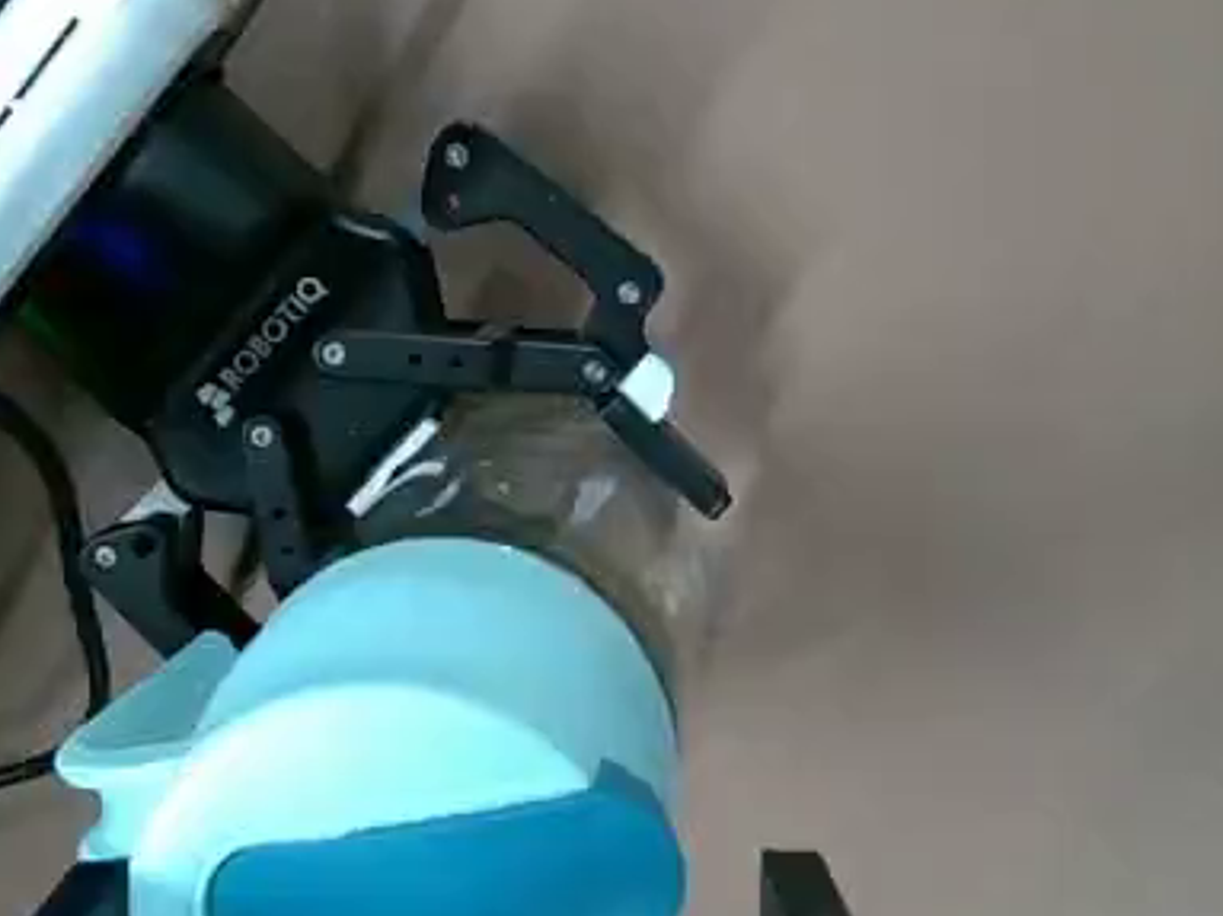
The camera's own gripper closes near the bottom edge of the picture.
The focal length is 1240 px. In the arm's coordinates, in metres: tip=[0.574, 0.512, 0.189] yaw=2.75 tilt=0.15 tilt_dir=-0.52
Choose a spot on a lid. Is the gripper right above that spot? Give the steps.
Lid: pixel (394, 840)
Going straight down, the gripper lands at: (460, 882)
Gap right in the picture: about -0.002 m
Gap up in the picture: about 0.015 m
Picture right, in the arm's axes = (cos(yaw), sin(yaw)) = (cos(2.75), sin(2.75)) = (-0.924, 0.382)
Picture up, in the arm's axes = (-sin(yaw), cos(yaw)) = (-0.382, -0.924)
Move = gap right * picture right + gap up * picture up = -0.002 * (-0.924, 0.382) + 0.015 * (-0.382, -0.924) = (-0.004, -0.015) m
New position = tip + move = (0.574, 0.512) + (-0.004, -0.015) = (0.570, 0.497) m
Length of the move = sqrt((-0.004)^2 + (-0.015)^2) = 0.016 m
Lined up (within 0.02 m)? 0.016 < 0.02, so yes
